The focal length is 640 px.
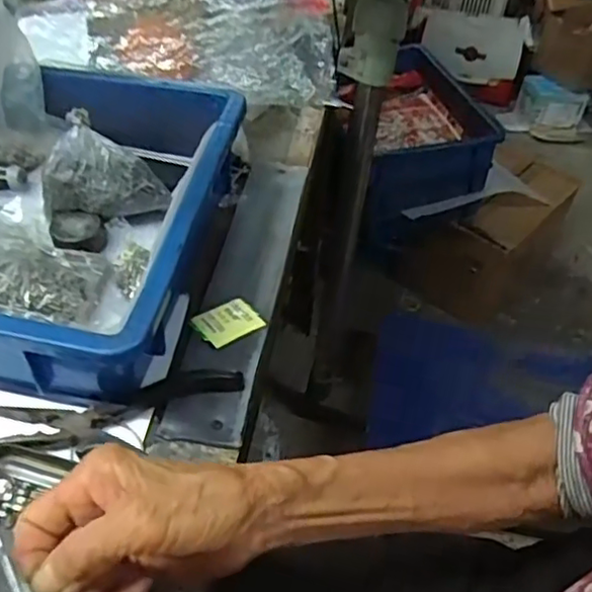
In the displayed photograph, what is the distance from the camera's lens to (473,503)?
33.9cm

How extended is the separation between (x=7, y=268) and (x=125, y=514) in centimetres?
24.3

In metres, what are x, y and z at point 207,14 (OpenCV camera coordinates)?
(-0.091, -0.292, 0.700)

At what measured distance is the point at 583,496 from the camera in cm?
34.1

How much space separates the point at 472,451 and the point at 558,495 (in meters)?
0.06

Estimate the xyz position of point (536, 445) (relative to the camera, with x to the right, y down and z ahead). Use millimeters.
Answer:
(134, 84, 347)

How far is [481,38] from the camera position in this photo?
99.22 inches

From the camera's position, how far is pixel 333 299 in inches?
56.50

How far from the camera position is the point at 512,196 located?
1.52 metres

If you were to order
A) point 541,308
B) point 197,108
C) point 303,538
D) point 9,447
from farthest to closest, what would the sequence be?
1. point 541,308
2. point 197,108
3. point 9,447
4. point 303,538

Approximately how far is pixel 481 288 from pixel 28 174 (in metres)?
1.14

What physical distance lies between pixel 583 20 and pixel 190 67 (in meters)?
2.32

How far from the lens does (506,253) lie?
4.687 feet

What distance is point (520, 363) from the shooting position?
4.051 ft

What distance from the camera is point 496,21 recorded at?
101.78 inches

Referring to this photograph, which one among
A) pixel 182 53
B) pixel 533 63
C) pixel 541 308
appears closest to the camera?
pixel 182 53

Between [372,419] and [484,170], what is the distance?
1.747ft

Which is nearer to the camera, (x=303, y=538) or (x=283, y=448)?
(x=303, y=538)

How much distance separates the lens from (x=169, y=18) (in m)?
0.70

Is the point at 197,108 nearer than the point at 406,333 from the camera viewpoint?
Yes

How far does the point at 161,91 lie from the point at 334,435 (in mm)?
828

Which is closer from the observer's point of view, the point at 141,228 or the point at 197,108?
the point at 141,228

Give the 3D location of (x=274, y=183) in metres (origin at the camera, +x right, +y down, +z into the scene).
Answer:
(-0.020, -0.107, 0.633)
